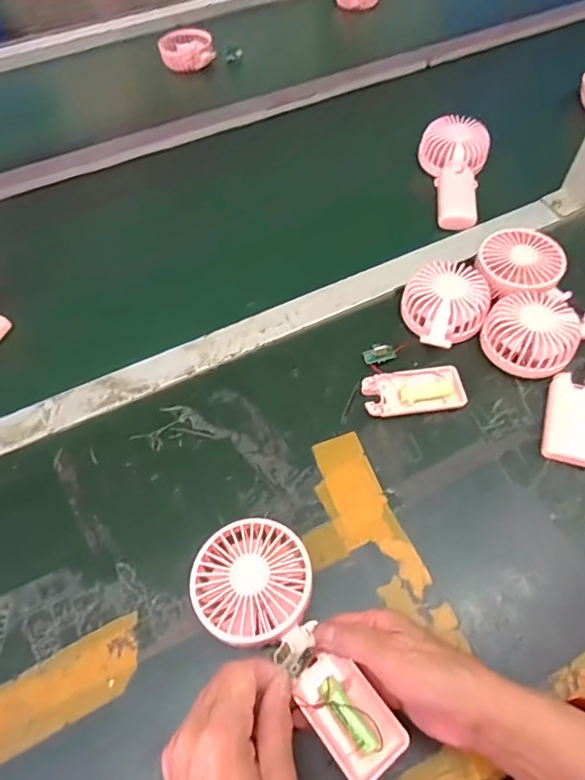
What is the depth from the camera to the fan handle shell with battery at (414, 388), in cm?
49.1
